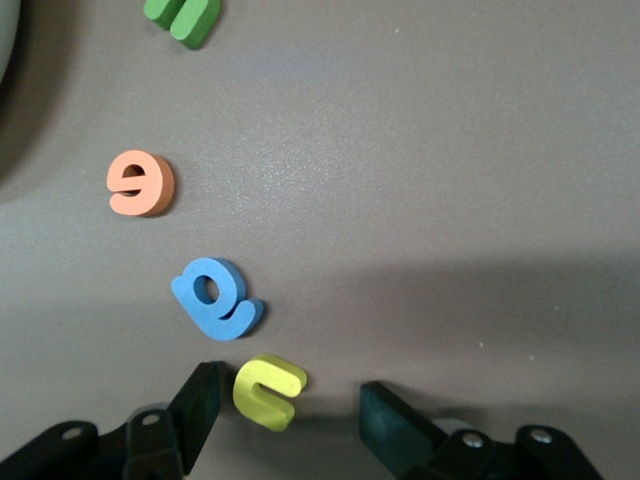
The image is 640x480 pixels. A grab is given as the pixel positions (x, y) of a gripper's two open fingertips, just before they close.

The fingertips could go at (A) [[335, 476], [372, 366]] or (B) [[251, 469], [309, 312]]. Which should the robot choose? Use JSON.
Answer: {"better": "B", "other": "misses"}

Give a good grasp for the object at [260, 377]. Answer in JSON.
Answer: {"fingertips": [[256, 442], [282, 333]]}

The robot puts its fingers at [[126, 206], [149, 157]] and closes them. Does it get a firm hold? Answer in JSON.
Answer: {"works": false, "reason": "too_narrow"}

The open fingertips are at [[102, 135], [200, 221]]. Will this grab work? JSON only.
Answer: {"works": true}

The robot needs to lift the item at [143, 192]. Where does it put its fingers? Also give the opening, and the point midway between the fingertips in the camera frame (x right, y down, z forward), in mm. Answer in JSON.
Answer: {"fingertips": [[97, 182], [198, 188]], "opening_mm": 47, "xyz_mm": [-72, -23, 156]}

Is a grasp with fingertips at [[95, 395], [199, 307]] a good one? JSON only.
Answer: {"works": false, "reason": "finger_hits_object"}

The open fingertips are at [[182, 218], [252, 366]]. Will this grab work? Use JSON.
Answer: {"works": false, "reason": "blocked"}

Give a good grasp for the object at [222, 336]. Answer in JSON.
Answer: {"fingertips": [[179, 332], [265, 261]]}

